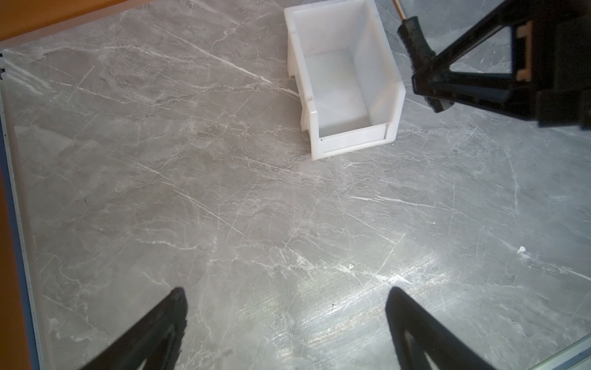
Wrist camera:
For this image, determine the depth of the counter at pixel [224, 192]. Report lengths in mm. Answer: 303 mm
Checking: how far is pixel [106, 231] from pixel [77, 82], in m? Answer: 0.232 m
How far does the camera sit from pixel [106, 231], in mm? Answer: 291 mm
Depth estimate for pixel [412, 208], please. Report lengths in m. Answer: 0.304 m
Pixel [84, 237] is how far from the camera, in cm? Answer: 28.8 cm
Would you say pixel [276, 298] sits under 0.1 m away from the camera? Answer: no
